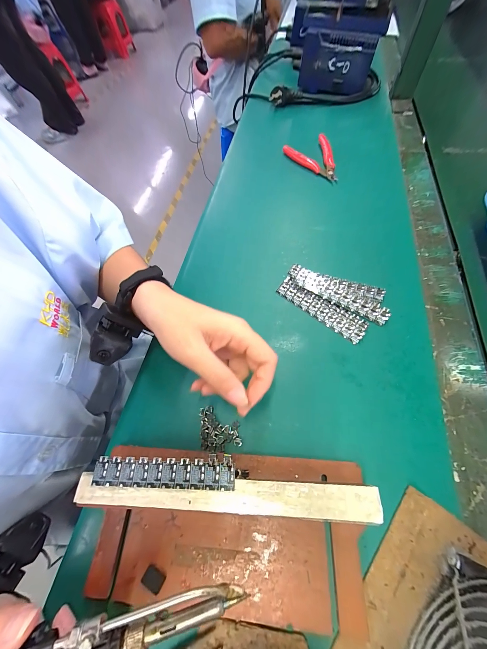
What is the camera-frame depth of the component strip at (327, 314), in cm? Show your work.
Edges: (282, 283), (364, 335)
Actual size across the line of sight ≈ 11.3 cm
Size in the image = sqrt((364 - 282)^2 + (335 - 283)^2) = 97 px
Focal length ≈ 240 px
Distance = focal length * actual size / size in the image = 240 * 11.3 / 97 = 28.0 cm
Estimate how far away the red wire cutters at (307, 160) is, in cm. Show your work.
Edges: (283, 153), (332, 153)
Actual size across the line of sight ≈ 8.5 cm
Size in the image = 332 - 283 = 49 px
Distance = focal length * actual size / size in the image = 240 * 8.5 / 49 = 41.6 cm
